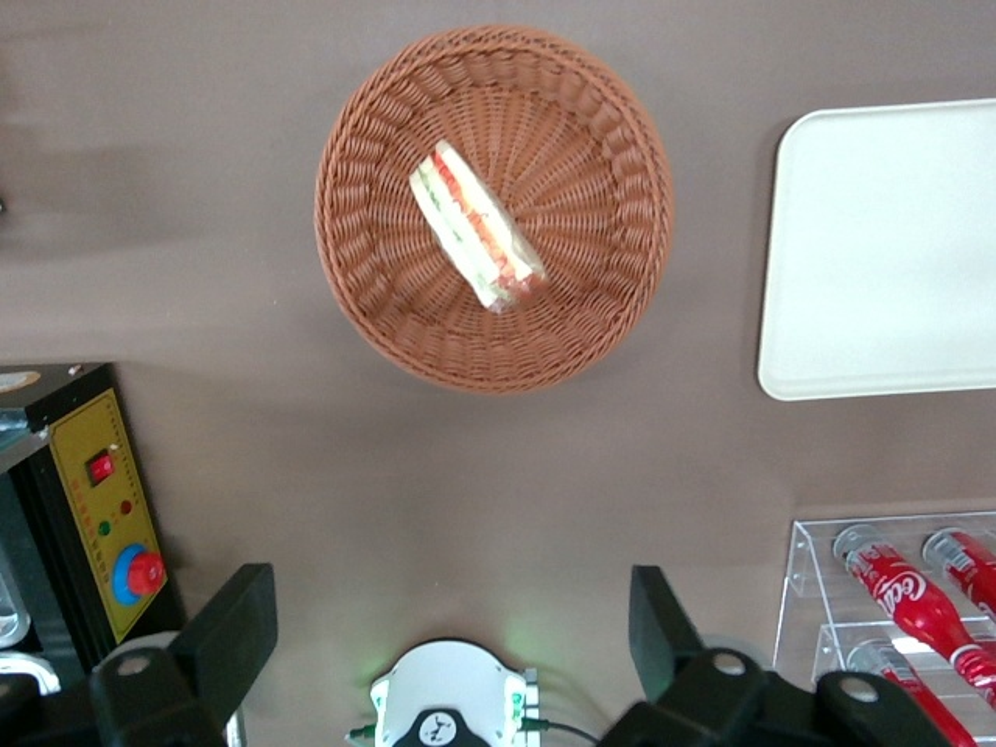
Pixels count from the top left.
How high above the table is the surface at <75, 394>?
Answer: roughly 2.5 inches
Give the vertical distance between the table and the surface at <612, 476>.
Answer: roughly 0.0 inches
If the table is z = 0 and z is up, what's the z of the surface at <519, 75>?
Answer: roughly 0.9 inches
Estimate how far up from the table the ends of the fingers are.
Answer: roughly 16.9 inches
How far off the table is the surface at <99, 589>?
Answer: roughly 4.4 inches
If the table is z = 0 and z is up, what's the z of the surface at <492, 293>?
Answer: roughly 5.0 inches
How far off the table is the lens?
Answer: roughly 22.1 inches
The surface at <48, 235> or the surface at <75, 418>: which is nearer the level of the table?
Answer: the surface at <48, 235>
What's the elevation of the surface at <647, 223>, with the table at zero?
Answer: roughly 1.7 inches
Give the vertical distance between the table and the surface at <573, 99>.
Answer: roughly 0.9 inches
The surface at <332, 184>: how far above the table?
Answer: roughly 2.1 inches
